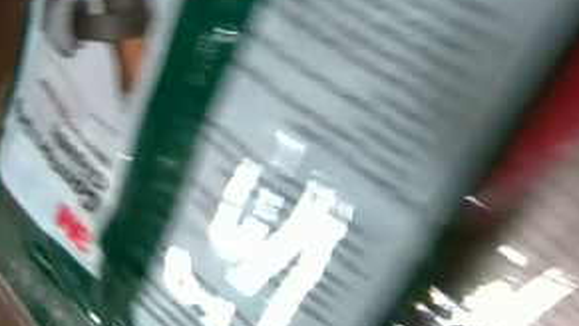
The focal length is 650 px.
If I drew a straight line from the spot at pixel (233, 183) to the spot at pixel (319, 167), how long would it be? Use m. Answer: 0.02 m
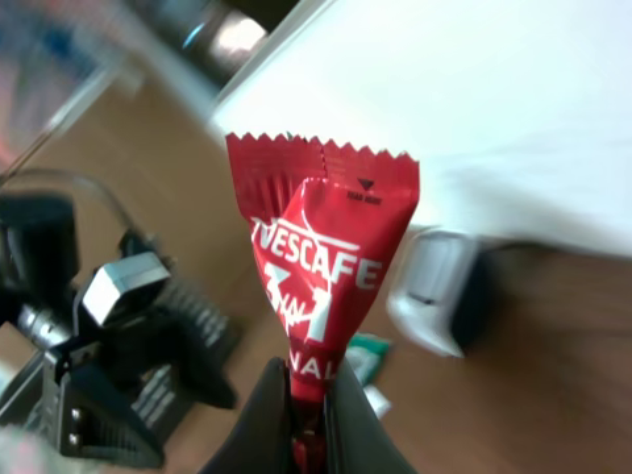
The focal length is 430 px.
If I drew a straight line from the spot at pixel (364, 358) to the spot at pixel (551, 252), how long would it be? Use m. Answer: 0.26 m
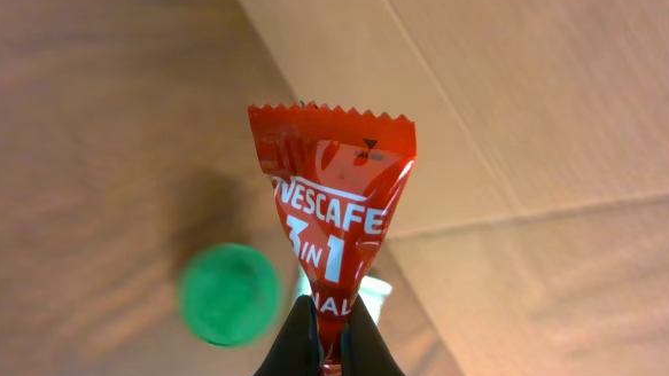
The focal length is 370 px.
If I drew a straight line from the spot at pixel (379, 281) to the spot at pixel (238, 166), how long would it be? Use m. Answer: 0.17 m
